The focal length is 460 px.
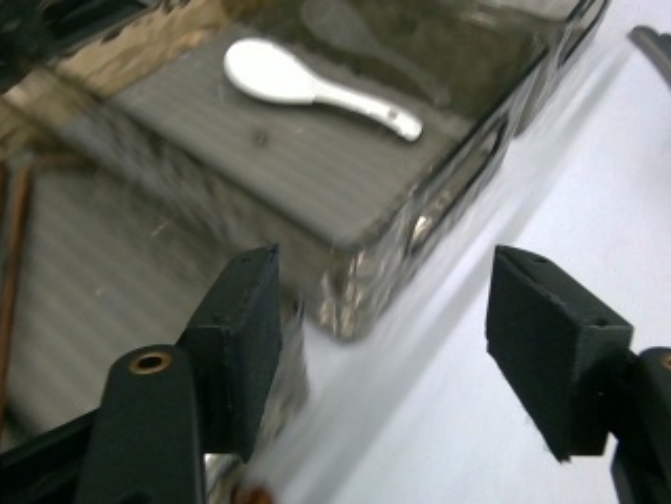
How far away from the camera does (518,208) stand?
0.251 m

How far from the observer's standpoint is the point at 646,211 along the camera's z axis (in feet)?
0.814

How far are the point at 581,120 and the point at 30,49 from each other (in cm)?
34.2

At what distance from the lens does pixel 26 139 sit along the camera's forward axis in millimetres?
278

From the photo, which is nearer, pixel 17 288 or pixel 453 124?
pixel 17 288

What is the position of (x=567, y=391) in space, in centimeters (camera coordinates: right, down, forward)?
(3.7, 2.2, 7.1)

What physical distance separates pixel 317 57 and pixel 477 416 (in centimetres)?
25.5

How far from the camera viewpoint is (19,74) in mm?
226

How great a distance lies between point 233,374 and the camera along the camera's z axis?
2.83 inches

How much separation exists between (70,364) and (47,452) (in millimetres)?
167

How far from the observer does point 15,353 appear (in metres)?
0.209

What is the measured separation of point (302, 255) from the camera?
0.539ft

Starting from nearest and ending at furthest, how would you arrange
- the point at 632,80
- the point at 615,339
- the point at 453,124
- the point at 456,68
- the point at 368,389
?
1. the point at 615,339
2. the point at 368,389
3. the point at 456,68
4. the point at 453,124
5. the point at 632,80

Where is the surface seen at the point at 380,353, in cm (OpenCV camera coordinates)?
(2.1, 4.6, 20.6)

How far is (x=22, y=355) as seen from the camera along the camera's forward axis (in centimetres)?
20.8

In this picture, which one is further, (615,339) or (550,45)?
(550,45)

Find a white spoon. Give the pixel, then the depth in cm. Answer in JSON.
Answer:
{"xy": [315, 87], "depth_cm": 29.2}

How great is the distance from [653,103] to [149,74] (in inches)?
13.60
